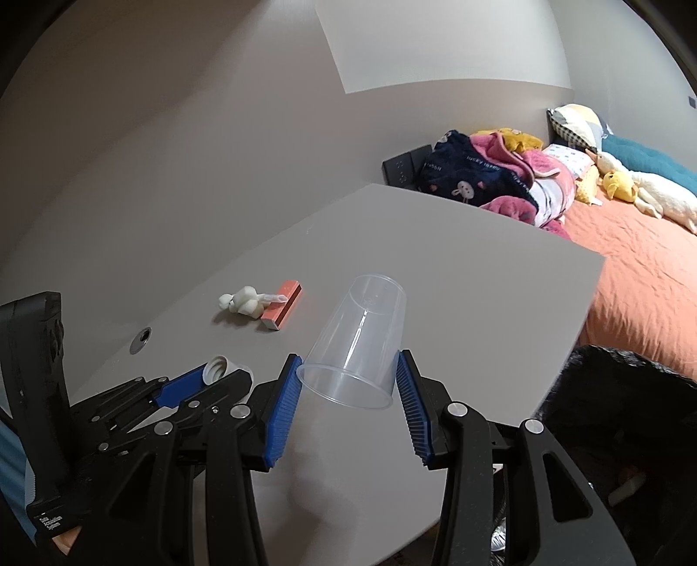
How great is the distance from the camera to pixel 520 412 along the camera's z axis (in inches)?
6.28

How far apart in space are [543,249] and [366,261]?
0.24 metres

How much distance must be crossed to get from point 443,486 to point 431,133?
0.74 metres

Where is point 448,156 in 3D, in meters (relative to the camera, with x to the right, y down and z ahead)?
(0.230, -0.320, 0.537)

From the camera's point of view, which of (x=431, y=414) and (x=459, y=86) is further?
(x=459, y=86)

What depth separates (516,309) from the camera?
22.8cm

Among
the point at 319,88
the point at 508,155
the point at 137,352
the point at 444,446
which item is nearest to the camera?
the point at 444,446

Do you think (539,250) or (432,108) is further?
(432,108)

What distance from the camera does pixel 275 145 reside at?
42.1 centimetres

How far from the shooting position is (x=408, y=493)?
0.14m

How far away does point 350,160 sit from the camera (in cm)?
52.3

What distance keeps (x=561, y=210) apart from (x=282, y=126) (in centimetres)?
81.0

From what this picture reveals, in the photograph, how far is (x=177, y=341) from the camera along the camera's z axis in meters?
0.35

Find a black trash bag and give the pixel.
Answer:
(627, 418)

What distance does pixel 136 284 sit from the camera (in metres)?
0.38

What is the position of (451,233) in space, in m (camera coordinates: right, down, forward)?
(0.143, -0.084, 0.348)

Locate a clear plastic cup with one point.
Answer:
(357, 344)

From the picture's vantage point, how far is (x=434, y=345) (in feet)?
0.76

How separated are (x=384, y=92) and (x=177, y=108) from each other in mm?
436
